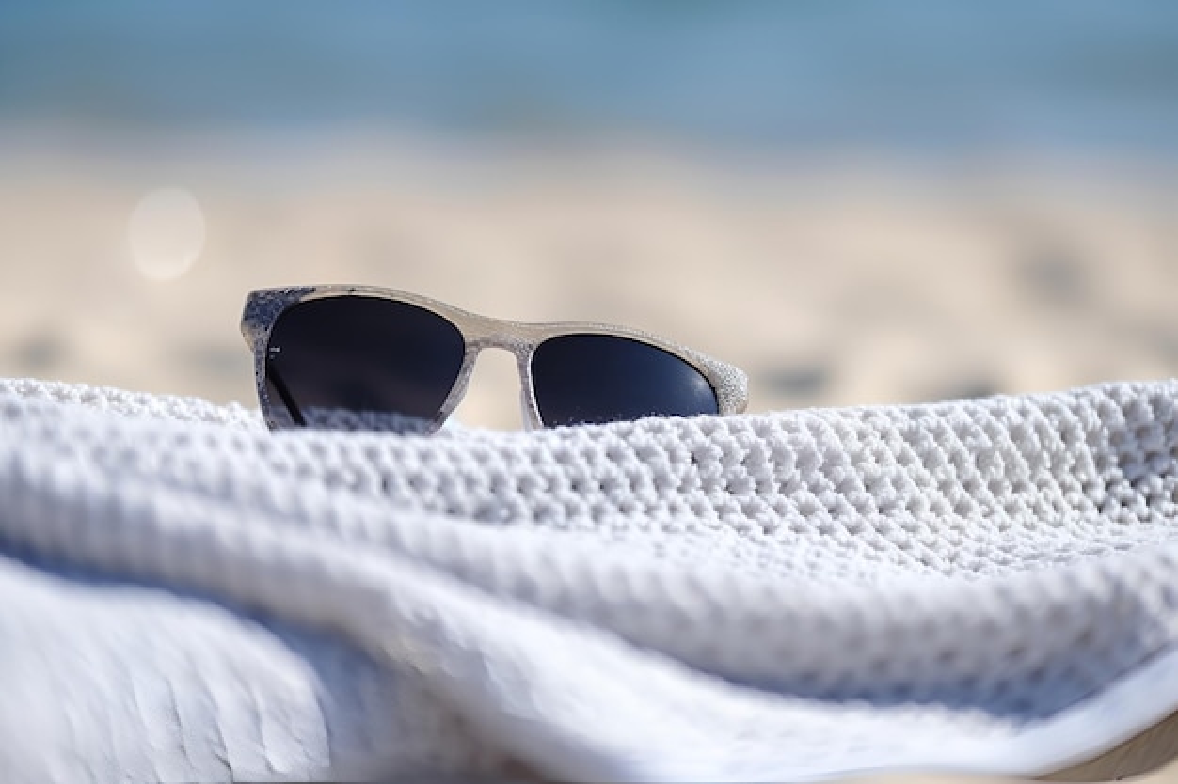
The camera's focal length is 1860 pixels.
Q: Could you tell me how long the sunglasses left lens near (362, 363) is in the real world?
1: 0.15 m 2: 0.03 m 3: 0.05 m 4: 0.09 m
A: 3: 0.05 m
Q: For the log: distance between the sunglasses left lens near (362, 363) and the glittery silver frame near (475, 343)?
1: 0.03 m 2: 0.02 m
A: 1: 0.03 m
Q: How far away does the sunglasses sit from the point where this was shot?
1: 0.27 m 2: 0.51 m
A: 2: 0.51 m
